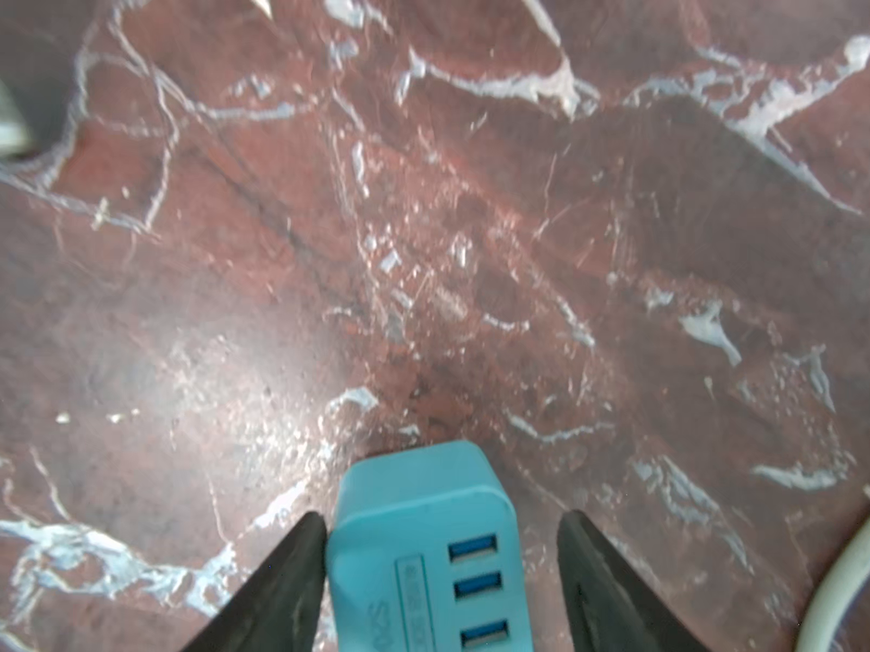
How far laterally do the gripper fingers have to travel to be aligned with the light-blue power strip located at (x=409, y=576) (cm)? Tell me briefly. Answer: For the light-blue power strip: 0.8 centimeters to the left.
